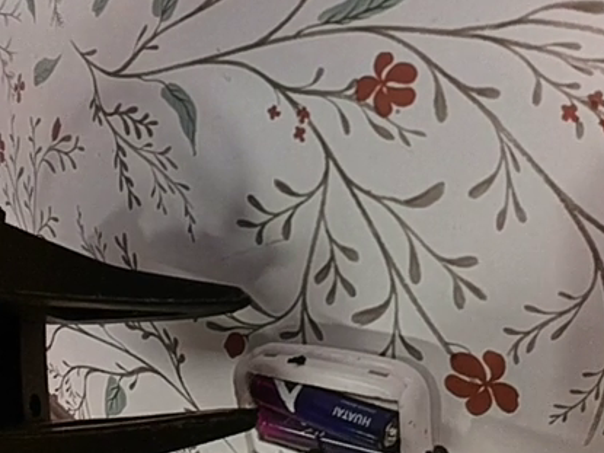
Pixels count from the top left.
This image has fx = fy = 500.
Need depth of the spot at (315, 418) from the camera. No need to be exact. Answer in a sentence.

From the viewpoint of this photo, the spot at (315, 418) is 5 inches away.

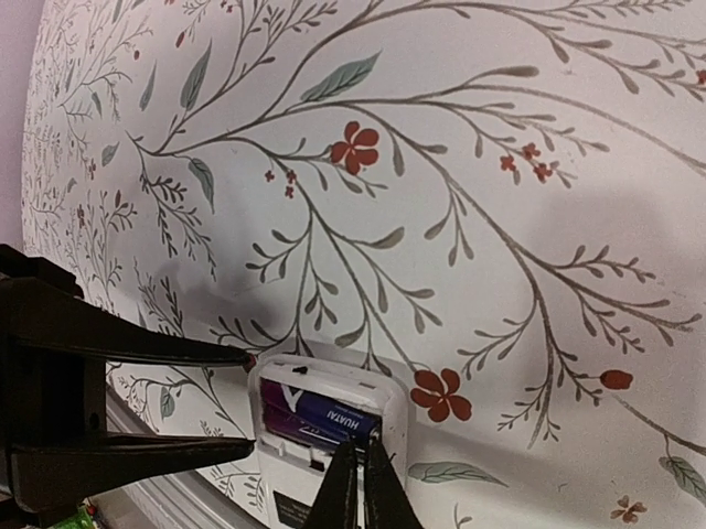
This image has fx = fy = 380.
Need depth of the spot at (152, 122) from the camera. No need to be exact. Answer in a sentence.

From the viewpoint of this photo, the spot at (152, 122) is 6 inches away.

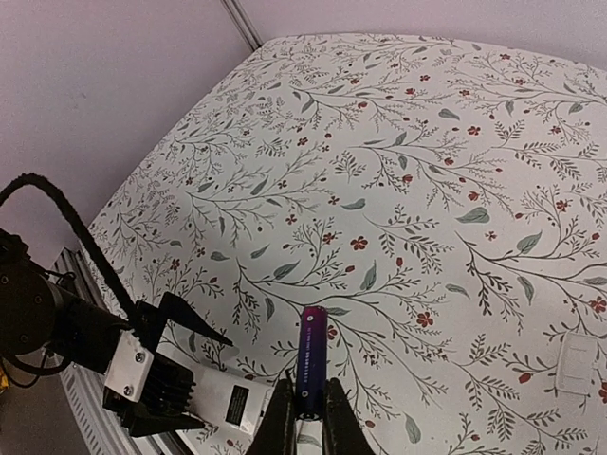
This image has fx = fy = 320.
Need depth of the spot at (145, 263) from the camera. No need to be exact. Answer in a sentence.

From the viewpoint of this photo, the spot at (145, 263) is 18 inches away.

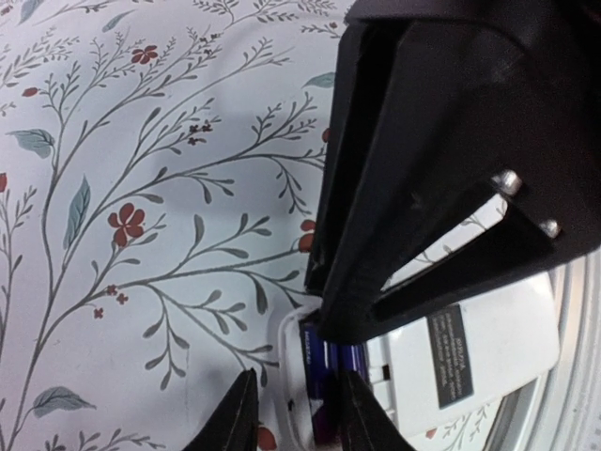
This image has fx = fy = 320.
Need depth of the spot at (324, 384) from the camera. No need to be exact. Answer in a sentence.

From the viewpoint of this photo, the spot at (324, 384) is 4 inches away.

